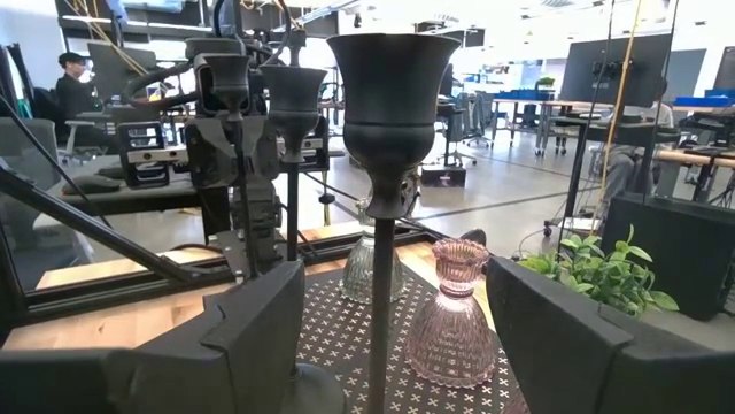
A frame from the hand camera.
> Seen from my wrist camera, is the tall black holder at column 315, row 397 above or below my line, and how far?
down: 14.6 centimeters
> Seen from my wrist camera, is the black stemmed holder at column 392, row 63 above or below my line, and how far?
up: 5.7 centimeters
> Which direction and how far sideways to align the fingertips with the tall black holder at column 315, row 397?
left: 4.2 centimeters
> Along the viewing direction, how far away is the black stemmed holder at column 392, row 63?
8.4 centimeters
> How far ahead, along the approach direction, is the tall black holder at column 315, row 397 from the gripper fingers?
9.1 centimeters
> Left/right offset of the black stemmed holder at column 392, row 63 with respect to the end effector?
left: 0.4 centimeters
